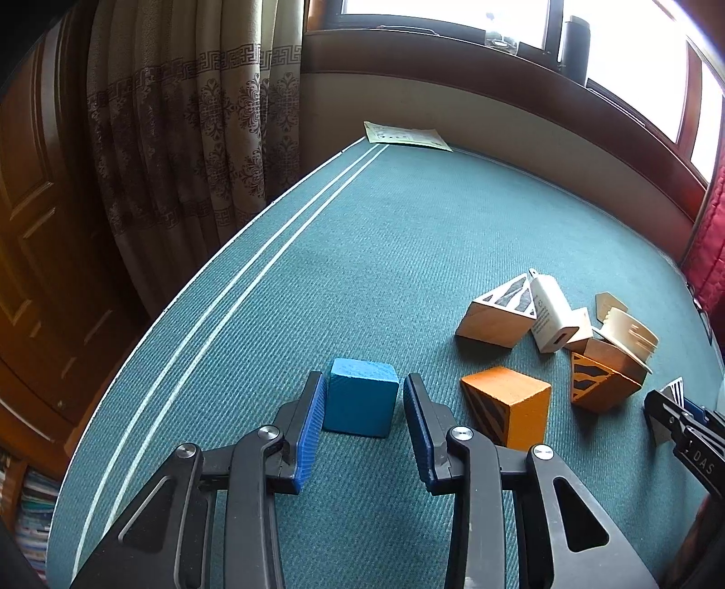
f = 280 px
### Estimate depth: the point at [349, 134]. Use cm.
roughly 53.6 centimeters

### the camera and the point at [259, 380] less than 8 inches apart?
yes

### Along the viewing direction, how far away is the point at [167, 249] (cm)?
roughly 65.4 centimeters

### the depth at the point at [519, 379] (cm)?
roughly 11.8 centimeters

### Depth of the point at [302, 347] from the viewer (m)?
roughly 0.142 meters

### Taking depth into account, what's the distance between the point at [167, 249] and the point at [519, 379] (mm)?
roughly 862 millimeters

